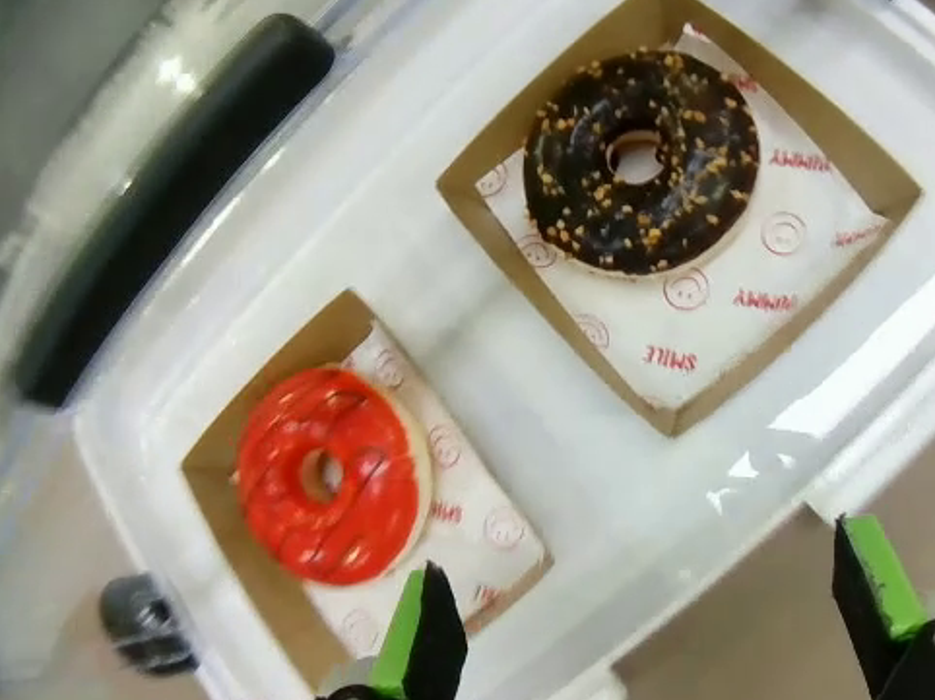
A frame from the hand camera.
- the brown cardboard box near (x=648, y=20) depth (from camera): 28cm
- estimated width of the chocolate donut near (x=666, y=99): 9cm
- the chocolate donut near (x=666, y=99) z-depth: 26cm
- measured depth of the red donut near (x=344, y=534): 27cm
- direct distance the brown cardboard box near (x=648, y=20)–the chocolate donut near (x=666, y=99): 5cm
